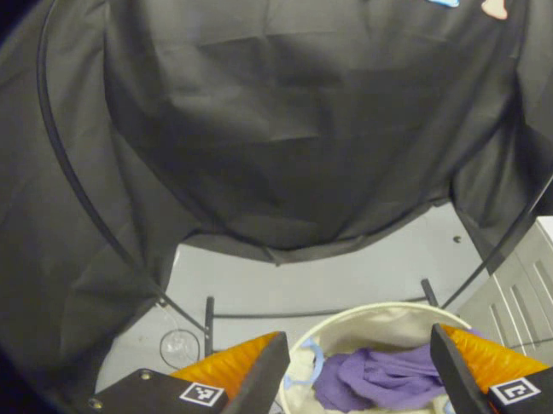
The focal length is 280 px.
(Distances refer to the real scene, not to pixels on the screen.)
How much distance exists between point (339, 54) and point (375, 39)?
0.413 feet

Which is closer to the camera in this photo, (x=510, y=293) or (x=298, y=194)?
(x=510, y=293)

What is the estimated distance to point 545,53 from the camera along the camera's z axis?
0.492 m

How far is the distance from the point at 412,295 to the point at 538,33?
53.53 inches

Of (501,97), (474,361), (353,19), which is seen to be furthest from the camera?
(501,97)

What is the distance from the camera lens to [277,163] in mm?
881

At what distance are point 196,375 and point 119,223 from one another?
862 mm

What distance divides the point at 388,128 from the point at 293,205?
0.457 m

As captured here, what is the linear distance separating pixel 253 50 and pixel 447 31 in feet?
2.092

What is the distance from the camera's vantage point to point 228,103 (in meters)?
0.769

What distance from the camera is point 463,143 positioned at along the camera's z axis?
964 millimetres

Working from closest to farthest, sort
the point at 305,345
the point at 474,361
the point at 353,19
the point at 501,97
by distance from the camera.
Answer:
the point at 474,361
the point at 305,345
the point at 353,19
the point at 501,97

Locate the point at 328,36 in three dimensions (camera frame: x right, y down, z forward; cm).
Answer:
(11.0, -55.7, 63.1)

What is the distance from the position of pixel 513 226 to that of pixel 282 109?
0.728 metres

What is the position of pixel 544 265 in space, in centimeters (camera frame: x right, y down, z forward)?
(56.4, 15.9, 36.1)

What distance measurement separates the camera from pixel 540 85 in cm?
59.3

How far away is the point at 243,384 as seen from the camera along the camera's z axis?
0.295 ft

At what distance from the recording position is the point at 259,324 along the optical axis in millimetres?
822

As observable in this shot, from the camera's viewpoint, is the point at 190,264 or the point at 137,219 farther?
the point at 190,264

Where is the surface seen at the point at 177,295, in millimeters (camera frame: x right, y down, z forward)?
(-389, 365, 933)

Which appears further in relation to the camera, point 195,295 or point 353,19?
point 195,295

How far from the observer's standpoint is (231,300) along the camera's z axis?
90.8cm

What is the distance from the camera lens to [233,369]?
4.02 inches
